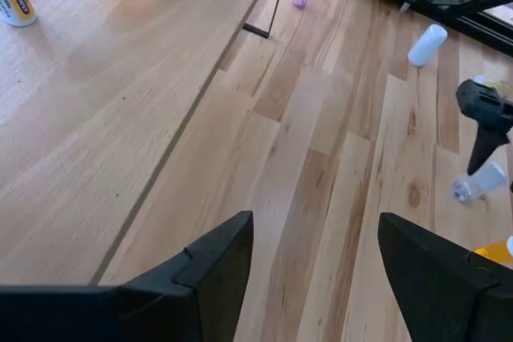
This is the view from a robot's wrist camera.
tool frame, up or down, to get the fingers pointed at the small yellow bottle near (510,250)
down
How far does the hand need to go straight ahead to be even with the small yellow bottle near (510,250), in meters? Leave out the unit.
0.192
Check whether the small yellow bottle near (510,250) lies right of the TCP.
Yes.
